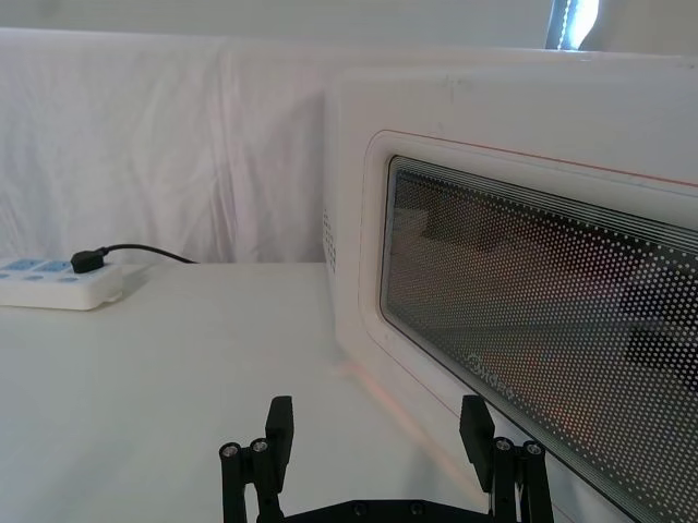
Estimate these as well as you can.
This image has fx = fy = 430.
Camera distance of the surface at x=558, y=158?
0.178m from the camera.
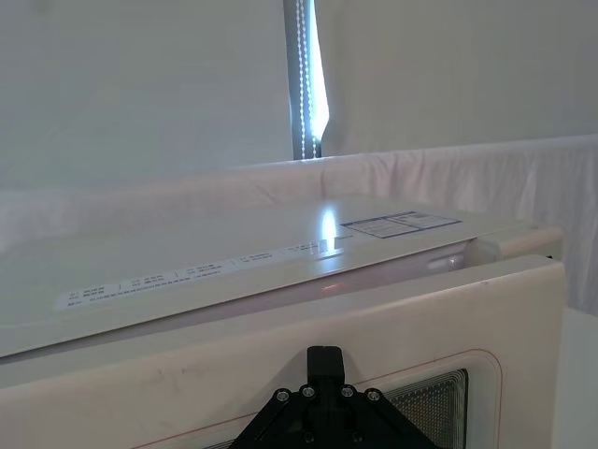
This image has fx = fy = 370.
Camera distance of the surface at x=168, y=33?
0.676m from the camera.
